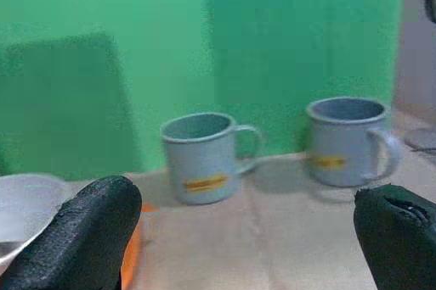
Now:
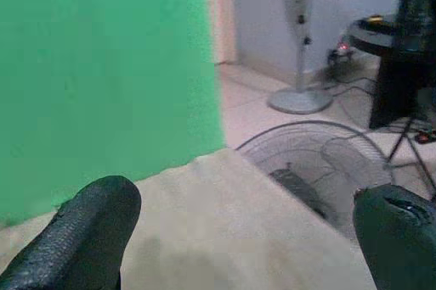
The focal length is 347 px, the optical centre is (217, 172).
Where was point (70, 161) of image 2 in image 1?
[296, 129]
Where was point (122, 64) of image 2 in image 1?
[345, 72]
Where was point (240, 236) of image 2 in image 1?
[413, 185]
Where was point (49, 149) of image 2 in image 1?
[288, 119]
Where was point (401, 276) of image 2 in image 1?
on the gripper
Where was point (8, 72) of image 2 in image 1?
[283, 69]
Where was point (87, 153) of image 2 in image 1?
[307, 125]
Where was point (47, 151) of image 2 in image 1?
[286, 119]
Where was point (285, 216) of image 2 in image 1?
out of view
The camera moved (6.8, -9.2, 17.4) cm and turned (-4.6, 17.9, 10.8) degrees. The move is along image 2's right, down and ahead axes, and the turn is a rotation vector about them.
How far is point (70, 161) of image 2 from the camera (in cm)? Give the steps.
In image 1: (296, 129)
Lens distortion: small
Corrected for the turn = (296, 129) rotated by (4.6, -17.9, -10.8) degrees = (175, 97)
Shift in x = 175 - 70 = 105 px
Pixels from centre = 175 - 217 = -42 px
Depth = (focal length * move right - pixels from centre * move ahead) / shift = (347 * 6.8 - (-42) * 17.4) / 105 = (2359.6 - (-730.8)) / 105 = 3090.4 / 105 = 29.4 cm
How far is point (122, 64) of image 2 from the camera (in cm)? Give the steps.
In image 1: (345, 72)
Lens distortion: small
Corrected for the turn = (345, 72) rotated by (4.6, -17.9, -10.8) degrees = (211, 36)
Shift in x = 211 - 122 = 89 px
Pixels from centre = 211 - 217 = -6 px
Depth = (focal length * move right - pixels from centre * move ahead) / shift = (347 * 6.8 - (-6) * 17.4) / 89 = (2359.6 - (-104.4)) / 89 = 2464 / 89 = 27.7 cm
